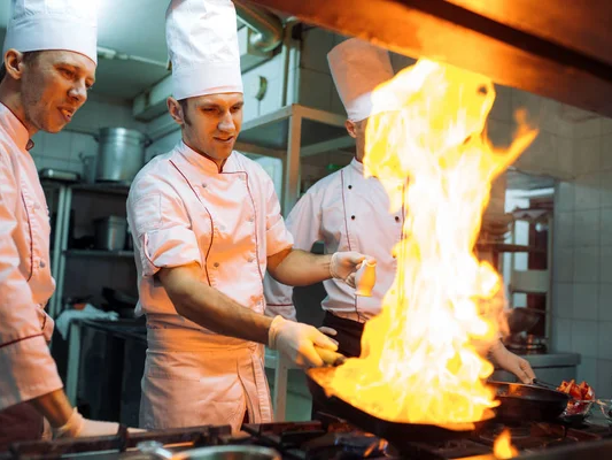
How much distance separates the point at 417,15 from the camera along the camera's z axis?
95 cm

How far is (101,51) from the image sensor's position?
4.32m

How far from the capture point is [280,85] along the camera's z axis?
3.52m

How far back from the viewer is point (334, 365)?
1.28 m

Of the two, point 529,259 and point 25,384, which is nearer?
point 25,384

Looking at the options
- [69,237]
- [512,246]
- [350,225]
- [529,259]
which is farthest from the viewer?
[529,259]

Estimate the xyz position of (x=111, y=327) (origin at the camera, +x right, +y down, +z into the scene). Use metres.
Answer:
(-1.32, 0.66, 3.81)

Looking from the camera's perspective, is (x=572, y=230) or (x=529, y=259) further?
(x=529, y=259)

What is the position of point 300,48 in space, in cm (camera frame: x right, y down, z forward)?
(-4, -110, 342)

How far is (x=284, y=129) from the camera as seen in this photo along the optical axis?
294 cm

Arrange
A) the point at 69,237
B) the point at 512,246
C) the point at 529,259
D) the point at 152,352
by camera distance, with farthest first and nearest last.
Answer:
1. the point at 529,259
2. the point at 69,237
3. the point at 512,246
4. the point at 152,352

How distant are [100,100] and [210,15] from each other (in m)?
4.15

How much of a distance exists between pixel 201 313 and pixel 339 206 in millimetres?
1169

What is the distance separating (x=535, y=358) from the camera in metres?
3.26

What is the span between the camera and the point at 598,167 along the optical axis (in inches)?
141

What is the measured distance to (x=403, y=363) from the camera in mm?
1496

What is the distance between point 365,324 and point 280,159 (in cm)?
147

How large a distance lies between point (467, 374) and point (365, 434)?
480 mm

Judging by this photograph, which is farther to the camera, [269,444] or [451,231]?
[451,231]

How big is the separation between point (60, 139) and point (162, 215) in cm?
432

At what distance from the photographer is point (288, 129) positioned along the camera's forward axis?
9.45ft

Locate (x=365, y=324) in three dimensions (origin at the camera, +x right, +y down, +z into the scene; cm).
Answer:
(24, 38, 224)

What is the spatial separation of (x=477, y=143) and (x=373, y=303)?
765 millimetres
